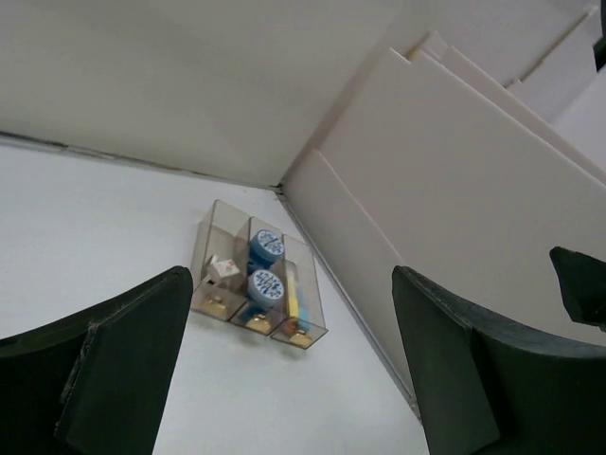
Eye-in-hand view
As far as I can tell, the spot at pixel column 210, row 403 is 49.4 cm from the camera.
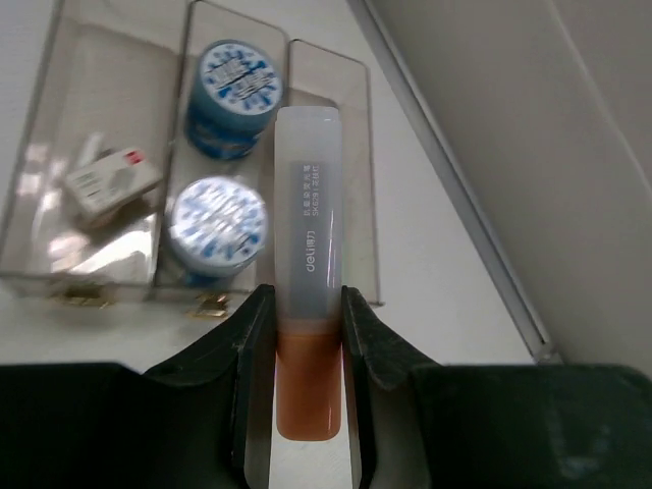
As far as I can tell, the spot at pixel column 299, row 423 is 12.8 cm from the camera.
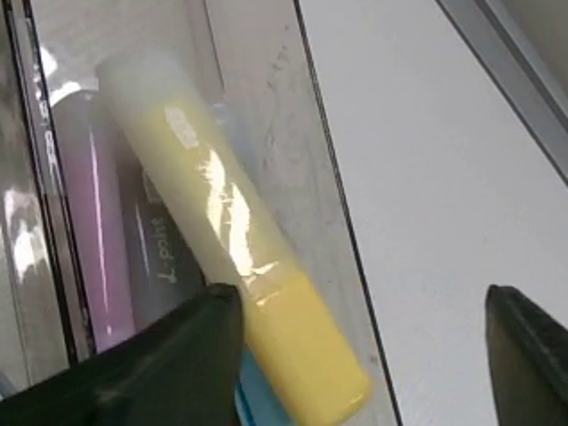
As far as I can tell, the spot at pixel column 378, row 358 is 20.2 cm from the camera.
